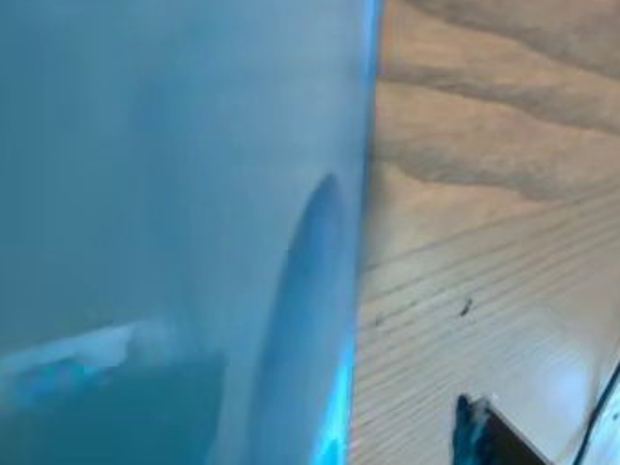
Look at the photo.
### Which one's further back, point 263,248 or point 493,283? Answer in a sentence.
Ranking point 263,248 and point 493,283 by depth, the farther comes out as point 493,283.

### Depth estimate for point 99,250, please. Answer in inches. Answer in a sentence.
The camera is separated from point 99,250 by 2.8 inches.

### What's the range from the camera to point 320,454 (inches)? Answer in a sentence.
From where the picture was taken, point 320,454 is about 4.8 inches away.

